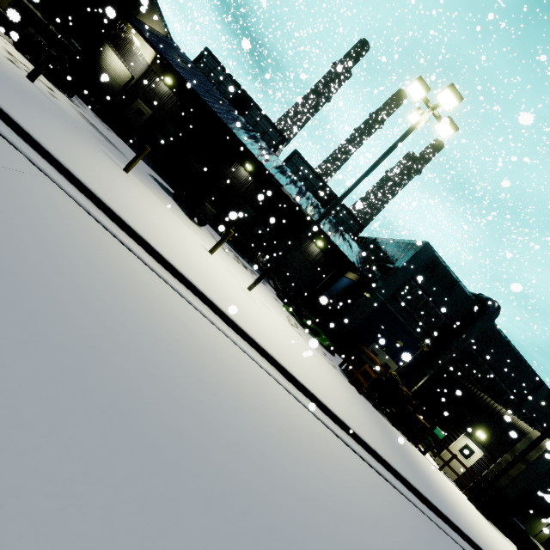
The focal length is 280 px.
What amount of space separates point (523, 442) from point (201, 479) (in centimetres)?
1895

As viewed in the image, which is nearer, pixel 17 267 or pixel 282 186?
pixel 17 267

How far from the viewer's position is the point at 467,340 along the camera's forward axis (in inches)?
781

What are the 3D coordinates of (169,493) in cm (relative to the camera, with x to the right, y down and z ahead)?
(-85, 177, 223)

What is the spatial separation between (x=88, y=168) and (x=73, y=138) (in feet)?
6.47

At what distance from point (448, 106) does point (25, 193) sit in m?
12.2

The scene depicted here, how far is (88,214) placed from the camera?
5.17 metres

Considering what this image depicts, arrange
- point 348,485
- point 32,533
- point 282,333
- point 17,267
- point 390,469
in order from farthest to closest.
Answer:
point 282,333, point 390,469, point 348,485, point 17,267, point 32,533

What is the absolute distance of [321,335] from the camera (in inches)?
676

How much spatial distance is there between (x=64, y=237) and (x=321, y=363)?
31.0ft

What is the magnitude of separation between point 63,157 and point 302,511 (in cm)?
728

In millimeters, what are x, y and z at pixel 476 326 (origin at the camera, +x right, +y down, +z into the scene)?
(14542, 3752, 19844)

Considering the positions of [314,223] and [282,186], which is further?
[282,186]

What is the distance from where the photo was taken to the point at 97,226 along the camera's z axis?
5.09 metres

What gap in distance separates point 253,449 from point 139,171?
1386 cm

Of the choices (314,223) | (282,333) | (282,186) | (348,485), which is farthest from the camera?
(282,186)

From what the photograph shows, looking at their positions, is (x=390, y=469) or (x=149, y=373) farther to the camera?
(x=390, y=469)

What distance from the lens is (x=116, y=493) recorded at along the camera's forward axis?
1.92 metres

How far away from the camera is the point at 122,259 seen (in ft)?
15.9

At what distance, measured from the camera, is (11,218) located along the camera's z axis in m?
3.31

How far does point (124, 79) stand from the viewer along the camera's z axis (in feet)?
71.5

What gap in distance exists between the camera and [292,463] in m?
4.03

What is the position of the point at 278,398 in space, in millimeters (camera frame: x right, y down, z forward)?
(78, 2477, 5523)
